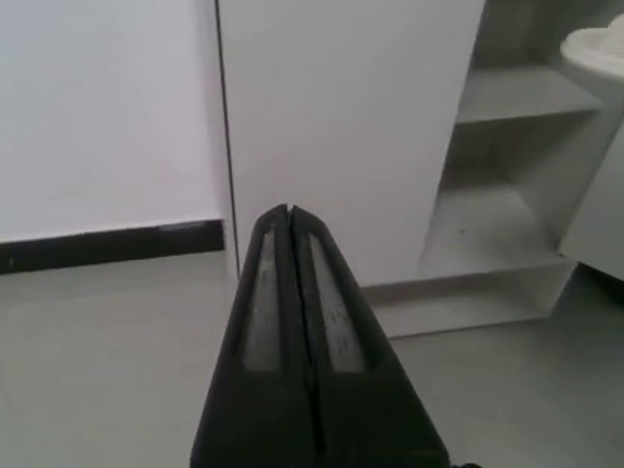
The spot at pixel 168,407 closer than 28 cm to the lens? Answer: No.
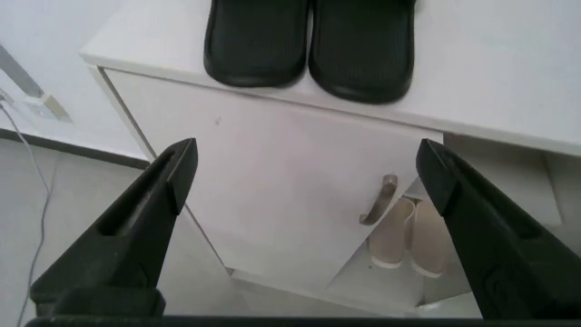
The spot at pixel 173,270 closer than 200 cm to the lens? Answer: Yes.
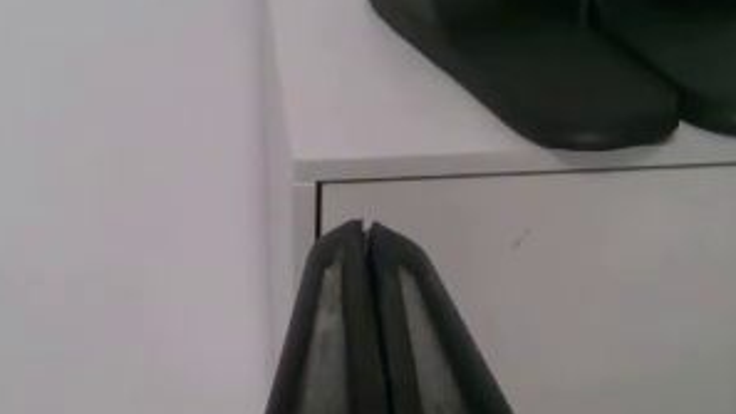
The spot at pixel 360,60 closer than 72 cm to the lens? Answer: Yes.
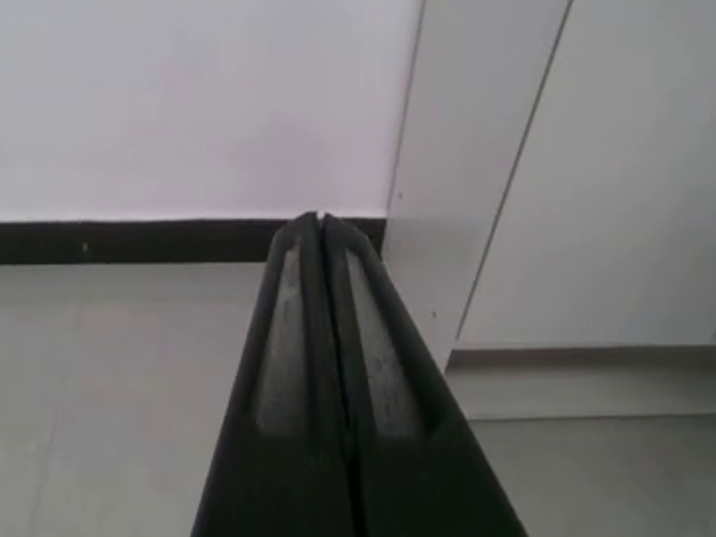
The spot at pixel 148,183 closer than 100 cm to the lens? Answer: Yes.
